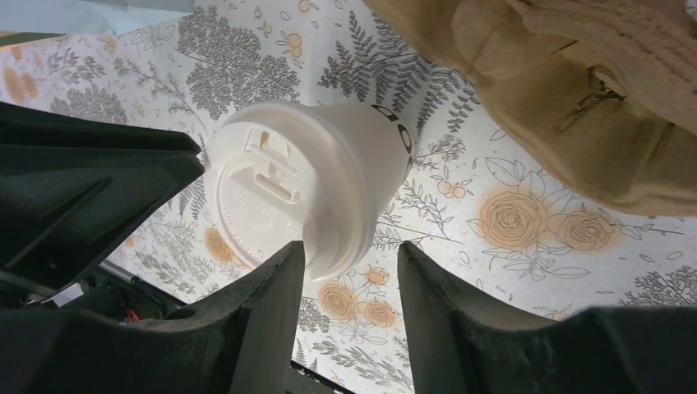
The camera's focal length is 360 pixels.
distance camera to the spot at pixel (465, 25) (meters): 0.151
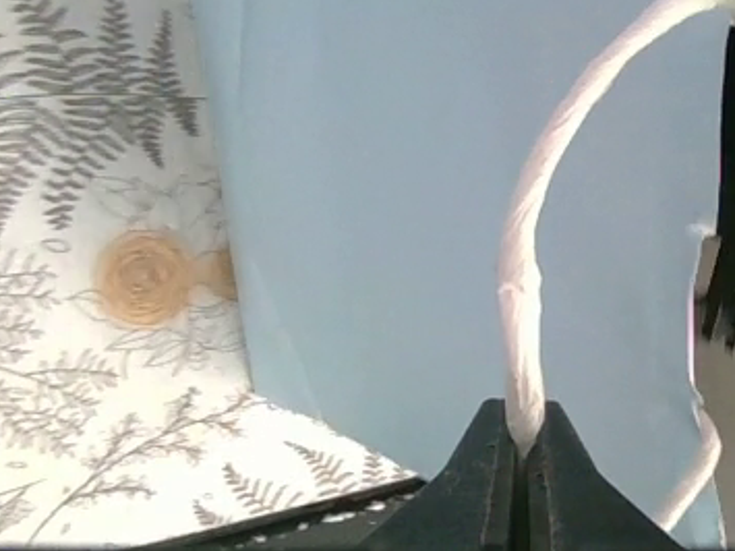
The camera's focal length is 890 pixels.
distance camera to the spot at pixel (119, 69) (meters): 0.366
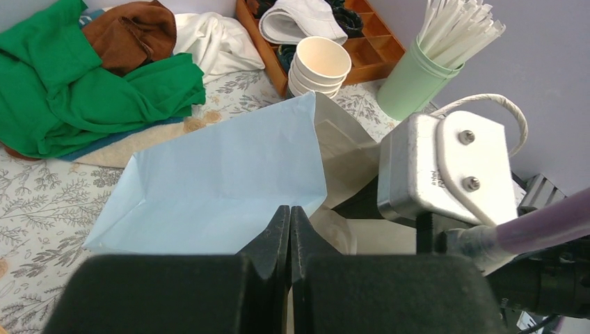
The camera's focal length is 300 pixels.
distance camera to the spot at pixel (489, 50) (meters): 0.652
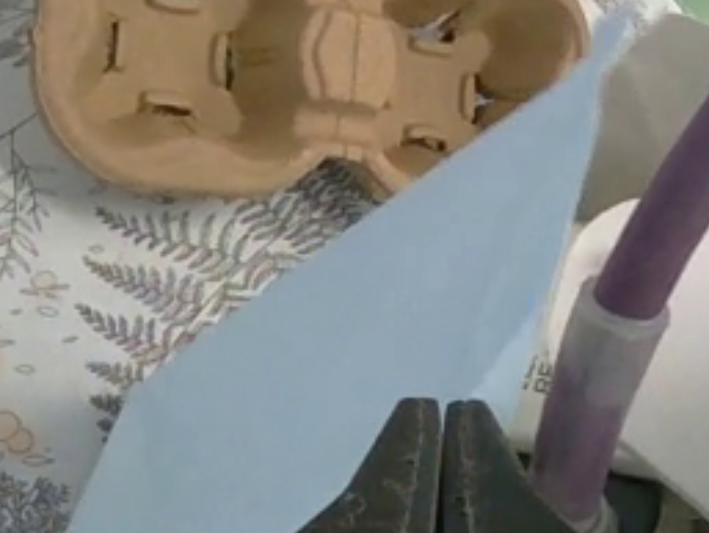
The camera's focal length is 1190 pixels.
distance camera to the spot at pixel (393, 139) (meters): 0.480
